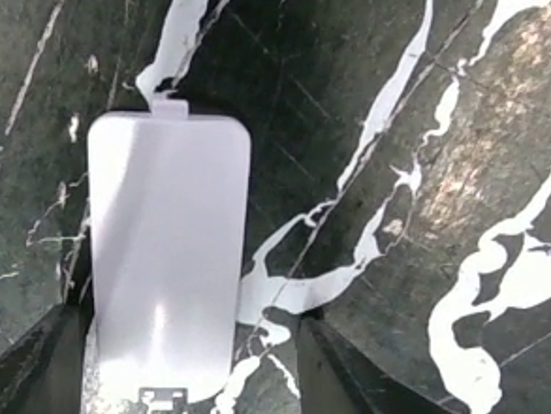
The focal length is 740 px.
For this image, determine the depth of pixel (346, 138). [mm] 127 mm
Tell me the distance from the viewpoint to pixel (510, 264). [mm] 143 mm
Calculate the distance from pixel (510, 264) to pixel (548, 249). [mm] 7 mm
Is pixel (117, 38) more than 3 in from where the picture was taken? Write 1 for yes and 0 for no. 1
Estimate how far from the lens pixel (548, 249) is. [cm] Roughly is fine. 14 cm
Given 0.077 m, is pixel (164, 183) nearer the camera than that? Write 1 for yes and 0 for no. 0
